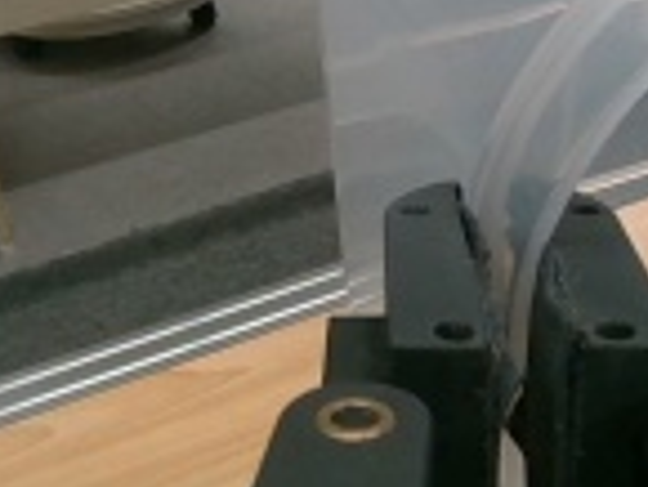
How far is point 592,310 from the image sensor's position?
0.083 metres

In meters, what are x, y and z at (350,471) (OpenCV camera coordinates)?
(0.002, 0.016, 0.067)

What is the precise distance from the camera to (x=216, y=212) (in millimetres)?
1480

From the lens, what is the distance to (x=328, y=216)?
144.8 centimetres

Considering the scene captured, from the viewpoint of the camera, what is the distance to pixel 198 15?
189.6 centimetres

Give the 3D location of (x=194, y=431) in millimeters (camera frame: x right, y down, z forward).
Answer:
(-53, 78, 414)

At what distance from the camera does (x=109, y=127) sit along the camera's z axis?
5.514ft

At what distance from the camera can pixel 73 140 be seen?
1.660 meters

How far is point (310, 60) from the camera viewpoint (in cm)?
178.5

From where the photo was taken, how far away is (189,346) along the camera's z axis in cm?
127.8

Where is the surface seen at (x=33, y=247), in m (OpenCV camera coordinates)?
(-0.426, 0.006, 1.464)

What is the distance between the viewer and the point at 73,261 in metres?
1.432
